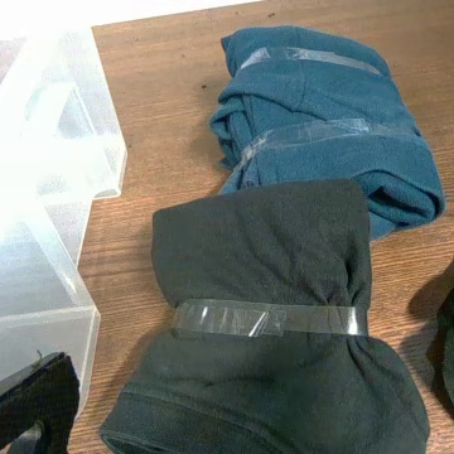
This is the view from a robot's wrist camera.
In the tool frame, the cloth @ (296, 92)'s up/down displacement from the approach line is 1.5 in up.
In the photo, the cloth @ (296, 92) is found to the right of the gripper.
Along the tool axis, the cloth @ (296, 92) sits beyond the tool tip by 8.4 in.
